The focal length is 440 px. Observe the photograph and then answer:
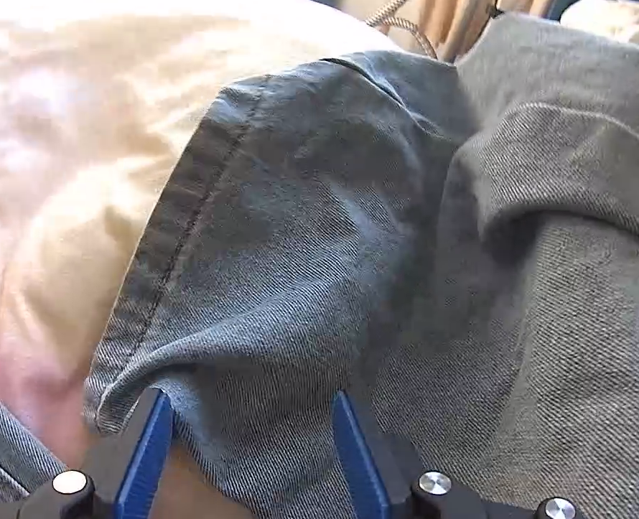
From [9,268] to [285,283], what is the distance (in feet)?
0.356

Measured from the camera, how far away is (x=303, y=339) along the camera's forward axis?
122 mm

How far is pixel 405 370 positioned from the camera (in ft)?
0.466

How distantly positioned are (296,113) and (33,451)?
5.69 inches

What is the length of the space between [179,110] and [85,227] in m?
0.072

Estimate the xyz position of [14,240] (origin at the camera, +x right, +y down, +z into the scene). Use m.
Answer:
(-0.121, -0.009, 0.146)

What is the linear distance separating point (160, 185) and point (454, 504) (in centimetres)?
14.9

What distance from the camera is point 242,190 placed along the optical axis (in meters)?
0.140

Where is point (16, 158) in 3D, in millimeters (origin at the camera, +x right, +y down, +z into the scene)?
(-140, -51, 168)

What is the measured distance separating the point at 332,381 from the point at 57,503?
0.083m

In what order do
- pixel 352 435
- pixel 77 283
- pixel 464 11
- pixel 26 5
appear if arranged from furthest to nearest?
pixel 464 11 → pixel 26 5 → pixel 77 283 → pixel 352 435

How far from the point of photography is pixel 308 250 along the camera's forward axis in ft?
0.458

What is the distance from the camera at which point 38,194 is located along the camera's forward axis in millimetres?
158

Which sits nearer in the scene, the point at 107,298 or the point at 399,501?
the point at 399,501

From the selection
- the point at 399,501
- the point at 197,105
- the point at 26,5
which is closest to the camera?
the point at 399,501

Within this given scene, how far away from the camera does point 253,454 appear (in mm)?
121

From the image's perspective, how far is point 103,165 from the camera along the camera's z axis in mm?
169

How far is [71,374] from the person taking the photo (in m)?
0.133

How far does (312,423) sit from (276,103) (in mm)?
105

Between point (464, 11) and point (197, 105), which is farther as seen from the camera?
point (464, 11)

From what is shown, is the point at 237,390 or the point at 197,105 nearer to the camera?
the point at 237,390

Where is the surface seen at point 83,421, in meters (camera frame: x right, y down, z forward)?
(-0.079, 0.055, 0.127)

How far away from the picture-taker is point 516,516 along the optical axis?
0.068 metres
